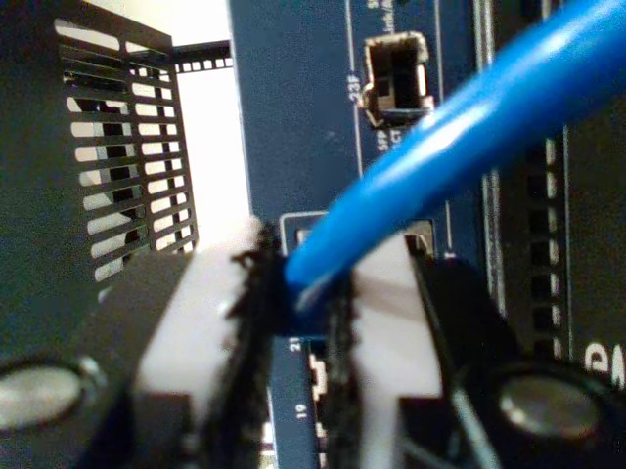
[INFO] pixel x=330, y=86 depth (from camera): 11.7 centimeters
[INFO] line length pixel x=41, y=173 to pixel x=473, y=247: 27.2 centimeters
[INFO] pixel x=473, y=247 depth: 11.9 centimeters
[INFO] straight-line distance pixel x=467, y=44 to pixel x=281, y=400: 8.3 centimeters
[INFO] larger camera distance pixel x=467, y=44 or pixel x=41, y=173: pixel x=41, y=173
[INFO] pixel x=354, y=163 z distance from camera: 11.9 centimeters
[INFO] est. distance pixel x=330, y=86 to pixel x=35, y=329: 25.5 centimeters
